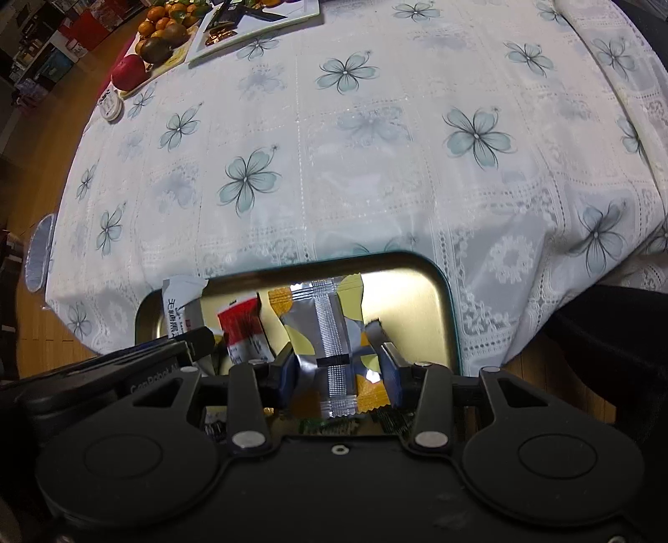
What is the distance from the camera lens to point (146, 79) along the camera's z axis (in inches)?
17.55

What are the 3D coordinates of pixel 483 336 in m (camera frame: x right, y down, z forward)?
(0.119, 0.051, 0.241)

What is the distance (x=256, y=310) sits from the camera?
0.907ft

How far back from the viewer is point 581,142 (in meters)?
0.247

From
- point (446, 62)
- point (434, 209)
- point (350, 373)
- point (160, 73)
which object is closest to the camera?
point (350, 373)

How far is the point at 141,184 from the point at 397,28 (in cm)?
42.9

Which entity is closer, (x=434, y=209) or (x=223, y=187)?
(x=434, y=209)

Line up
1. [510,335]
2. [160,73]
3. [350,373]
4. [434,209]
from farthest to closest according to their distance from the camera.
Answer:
[160,73] > [434,209] > [510,335] > [350,373]

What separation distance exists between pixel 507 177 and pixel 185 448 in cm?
31.4

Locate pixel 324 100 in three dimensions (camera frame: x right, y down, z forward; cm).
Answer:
(-2.2, -20.4, 32.5)

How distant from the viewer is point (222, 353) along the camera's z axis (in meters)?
0.279

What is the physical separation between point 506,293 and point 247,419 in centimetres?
23.5

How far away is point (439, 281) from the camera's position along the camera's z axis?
239mm

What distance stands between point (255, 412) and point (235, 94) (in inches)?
16.97

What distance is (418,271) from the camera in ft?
0.826

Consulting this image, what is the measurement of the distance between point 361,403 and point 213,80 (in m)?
0.489

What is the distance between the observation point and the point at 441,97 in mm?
293

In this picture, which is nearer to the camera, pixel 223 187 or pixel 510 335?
pixel 510 335

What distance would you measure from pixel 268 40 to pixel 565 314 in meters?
0.550

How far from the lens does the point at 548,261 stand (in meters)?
0.249

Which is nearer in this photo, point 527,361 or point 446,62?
point 446,62

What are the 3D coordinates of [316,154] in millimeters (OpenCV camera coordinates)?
(-27, -126, 309)

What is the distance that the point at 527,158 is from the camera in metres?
0.259
